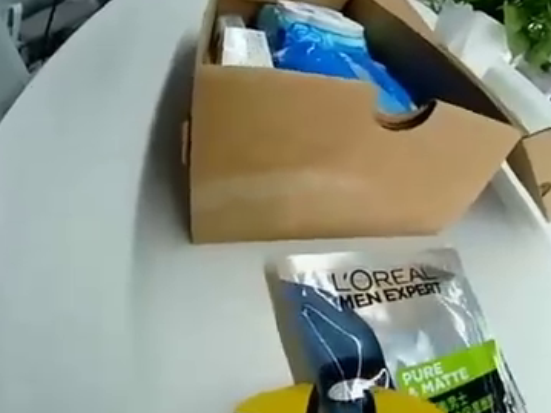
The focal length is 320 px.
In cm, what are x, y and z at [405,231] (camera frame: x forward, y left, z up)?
(17.7, -7.5, -1.4)

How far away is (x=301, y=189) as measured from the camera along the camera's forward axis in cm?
13.6

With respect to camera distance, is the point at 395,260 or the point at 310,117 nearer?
the point at 310,117

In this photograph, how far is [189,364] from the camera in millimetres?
117

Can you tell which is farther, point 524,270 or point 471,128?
point 524,270

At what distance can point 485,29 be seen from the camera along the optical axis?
1.400ft

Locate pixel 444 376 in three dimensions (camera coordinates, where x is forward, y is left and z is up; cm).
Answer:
(12.0, -7.6, -8.0)

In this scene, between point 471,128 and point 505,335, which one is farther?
point 505,335

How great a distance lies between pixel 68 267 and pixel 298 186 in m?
0.118

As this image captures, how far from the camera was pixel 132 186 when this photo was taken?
0.566ft

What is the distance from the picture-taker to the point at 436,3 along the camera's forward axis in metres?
0.550

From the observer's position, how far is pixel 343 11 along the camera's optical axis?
1.070ft

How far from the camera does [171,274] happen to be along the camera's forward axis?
0.468 ft

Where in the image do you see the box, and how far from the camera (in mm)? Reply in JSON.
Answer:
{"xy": [310, 163], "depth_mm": 126}

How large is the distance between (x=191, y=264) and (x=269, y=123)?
7.7cm

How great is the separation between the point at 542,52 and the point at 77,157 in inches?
26.99

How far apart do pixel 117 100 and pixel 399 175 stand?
0.214 m

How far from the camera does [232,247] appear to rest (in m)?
0.158
